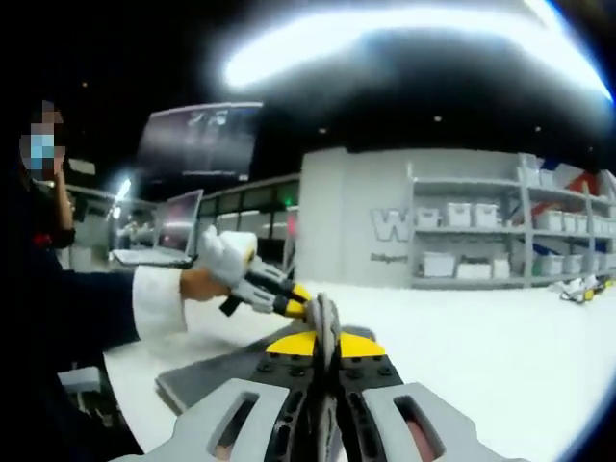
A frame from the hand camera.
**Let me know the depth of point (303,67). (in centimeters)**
Its depth is about 167.8 centimeters.

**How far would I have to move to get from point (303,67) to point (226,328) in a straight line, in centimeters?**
~247.9 centimeters

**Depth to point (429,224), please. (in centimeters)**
I'd estimate 207.4 centimeters.

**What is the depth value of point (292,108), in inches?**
Roughly 94.8 inches.

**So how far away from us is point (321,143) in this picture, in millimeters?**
That's 3121 millimeters.

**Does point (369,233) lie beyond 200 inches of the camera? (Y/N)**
N

